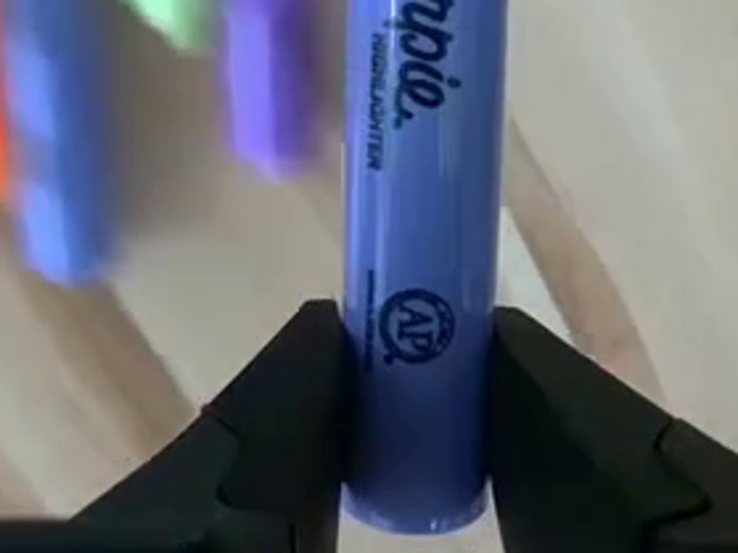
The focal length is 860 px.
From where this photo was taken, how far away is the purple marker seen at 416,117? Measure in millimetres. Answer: 88mm
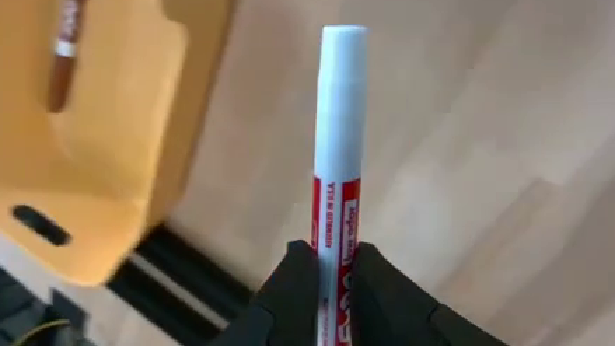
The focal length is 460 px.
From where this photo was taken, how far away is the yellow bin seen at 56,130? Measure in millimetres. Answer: 323mm
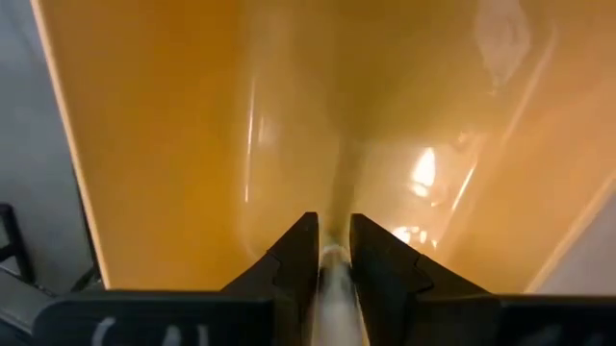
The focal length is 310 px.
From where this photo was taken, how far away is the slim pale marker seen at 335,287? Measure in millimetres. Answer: 94mm
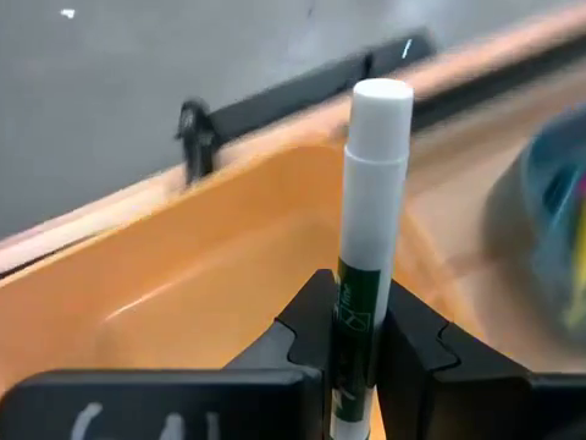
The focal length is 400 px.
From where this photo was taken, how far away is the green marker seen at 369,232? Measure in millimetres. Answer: 67mm
